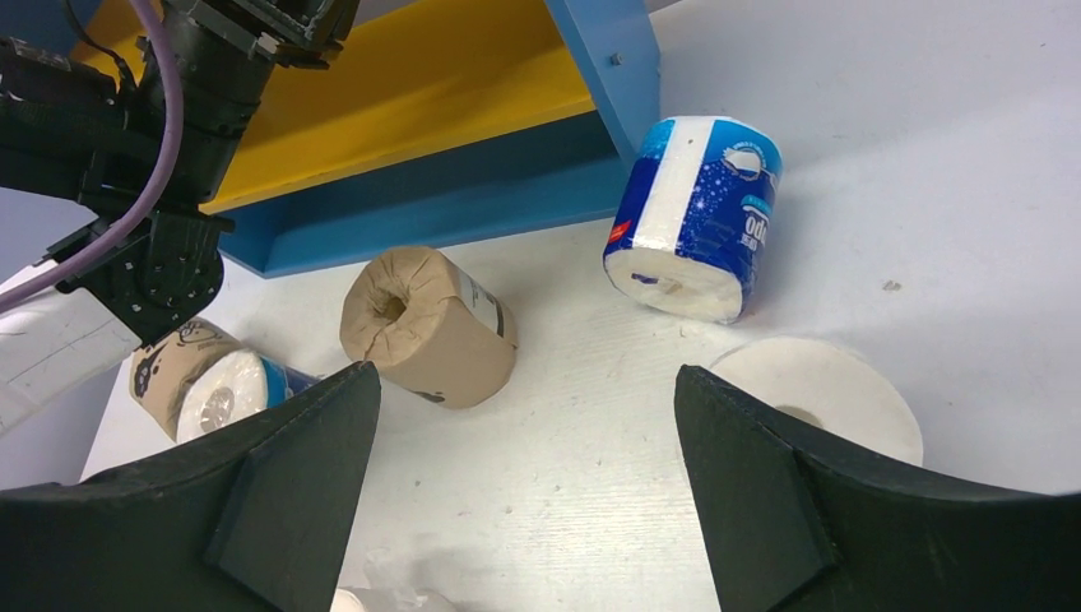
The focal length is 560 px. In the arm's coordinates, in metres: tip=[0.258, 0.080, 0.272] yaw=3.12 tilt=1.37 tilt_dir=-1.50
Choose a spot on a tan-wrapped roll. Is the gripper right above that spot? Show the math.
Tan-wrapped roll: at (426, 325)
Going straight down, the gripper lands at: (710, 502)
Offset right in the picture: about -0.163 m
Offset up in the picture: about 0.118 m
Picture right, in the arm's axes = (cos(yaw), sin(yaw)) = (cos(3.12), sin(3.12)) = (-1.000, 0.022)
Picture up, in the arm's axes = (-sin(yaw), cos(yaw)) = (-0.022, -1.000)
Move = offset right * picture right + offset up * picture up = -0.163 * (-1.000, 0.022) + 0.118 * (-0.022, -1.000) = (0.160, -0.122) m
Target = tip + move = (0.258, 0.080) + (0.160, -0.122) = (0.418, -0.042) m
Distance to move = sqrt(0.160^2 + (-0.122)^2) = 0.201 m
Lined up (within 0.02 m)? 0.201 >= 0.02, so no
